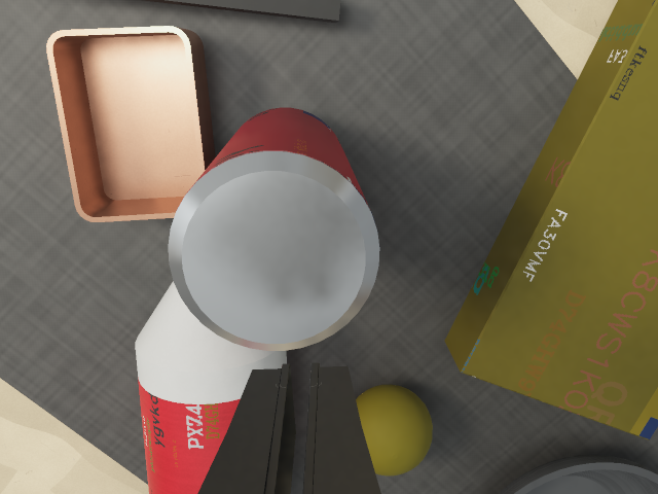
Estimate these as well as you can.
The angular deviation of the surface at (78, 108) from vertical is 0 deg.
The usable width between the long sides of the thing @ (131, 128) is 4.8 cm.
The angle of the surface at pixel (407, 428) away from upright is 53 deg.
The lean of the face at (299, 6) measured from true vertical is 90 deg.
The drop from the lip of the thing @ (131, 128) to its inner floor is 3.0 cm.
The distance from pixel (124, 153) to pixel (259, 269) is 14.8 cm.
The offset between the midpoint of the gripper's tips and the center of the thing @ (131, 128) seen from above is 7.5 cm.
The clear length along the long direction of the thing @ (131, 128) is 6.9 cm.
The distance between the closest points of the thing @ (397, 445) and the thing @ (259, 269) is 8.6 cm.
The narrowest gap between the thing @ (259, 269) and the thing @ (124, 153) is 0.5 cm.
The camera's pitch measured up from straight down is 18 deg.
